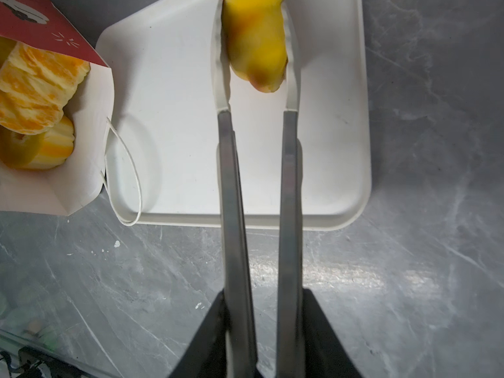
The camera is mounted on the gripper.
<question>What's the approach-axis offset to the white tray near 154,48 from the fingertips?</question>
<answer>About 223 mm.</answer>
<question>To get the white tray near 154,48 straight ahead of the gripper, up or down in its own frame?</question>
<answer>Up.</answer>
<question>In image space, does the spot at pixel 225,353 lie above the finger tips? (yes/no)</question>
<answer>No.</answer>
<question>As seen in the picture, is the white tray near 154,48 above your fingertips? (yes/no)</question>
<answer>Yes.</answer>
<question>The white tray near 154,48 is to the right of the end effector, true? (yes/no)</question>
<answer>No.</answer>
